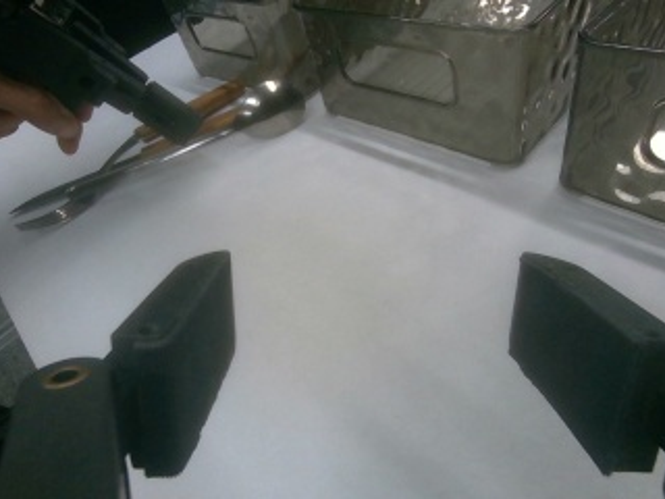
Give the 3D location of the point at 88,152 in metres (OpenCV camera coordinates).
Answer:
(-0.204, -0.081, 0.376)

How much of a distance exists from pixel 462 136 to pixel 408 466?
0.174 meters

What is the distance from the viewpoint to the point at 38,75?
235mm

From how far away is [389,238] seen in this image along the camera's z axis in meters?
0.234

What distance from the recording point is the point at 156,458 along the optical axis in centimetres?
7.0

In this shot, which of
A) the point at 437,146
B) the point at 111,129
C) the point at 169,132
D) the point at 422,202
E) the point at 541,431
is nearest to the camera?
the point at 541,431

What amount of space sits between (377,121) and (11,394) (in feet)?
3.894

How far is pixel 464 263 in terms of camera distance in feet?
0.698

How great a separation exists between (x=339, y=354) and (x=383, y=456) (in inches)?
1.82

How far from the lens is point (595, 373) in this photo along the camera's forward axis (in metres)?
0.075

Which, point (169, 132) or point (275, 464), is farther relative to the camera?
point (169, 132)

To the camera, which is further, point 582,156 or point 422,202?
point 422,202

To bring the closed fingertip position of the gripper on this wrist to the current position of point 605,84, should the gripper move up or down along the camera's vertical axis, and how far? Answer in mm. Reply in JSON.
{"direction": "up", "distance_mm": 72}

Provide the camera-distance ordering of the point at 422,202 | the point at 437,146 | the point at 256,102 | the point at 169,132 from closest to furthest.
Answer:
1. the point at 422,202
2. the point at 437,146
3. the point at 169,132
4. the point at 256,102

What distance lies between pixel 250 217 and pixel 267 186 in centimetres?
2.8

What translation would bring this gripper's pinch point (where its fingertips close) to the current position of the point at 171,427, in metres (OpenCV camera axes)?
(-0.033, 0.021, -0.043)

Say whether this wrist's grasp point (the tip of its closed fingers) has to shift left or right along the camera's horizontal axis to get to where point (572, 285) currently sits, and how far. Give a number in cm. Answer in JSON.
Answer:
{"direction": "right", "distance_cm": 3.5}

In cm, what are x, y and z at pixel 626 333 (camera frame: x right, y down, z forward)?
(4.5, 1.3, 6.8)

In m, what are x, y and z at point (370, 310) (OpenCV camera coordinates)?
(0.018, 0.028, 0.207)

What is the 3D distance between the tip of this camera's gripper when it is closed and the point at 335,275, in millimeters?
114

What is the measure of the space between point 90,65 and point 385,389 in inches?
8.82

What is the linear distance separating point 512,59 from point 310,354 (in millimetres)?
160

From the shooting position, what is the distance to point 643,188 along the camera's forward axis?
19.4 centimetres

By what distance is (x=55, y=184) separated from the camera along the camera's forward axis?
1.162ft

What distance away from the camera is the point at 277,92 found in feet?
1.108

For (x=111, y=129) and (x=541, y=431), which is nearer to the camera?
(x=541, y=431)

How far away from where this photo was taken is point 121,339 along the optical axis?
0.067m
